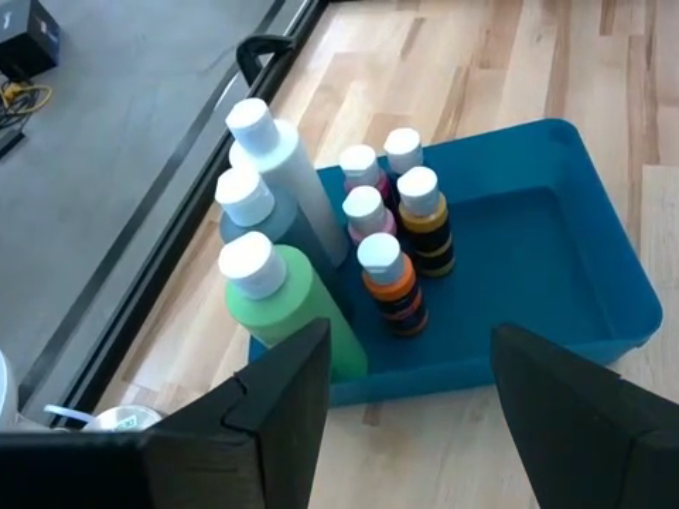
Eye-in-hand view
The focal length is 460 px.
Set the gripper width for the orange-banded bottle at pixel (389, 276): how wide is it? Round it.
about 3 cm
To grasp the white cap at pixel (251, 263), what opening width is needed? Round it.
about 3 cm
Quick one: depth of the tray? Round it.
about 36 cm
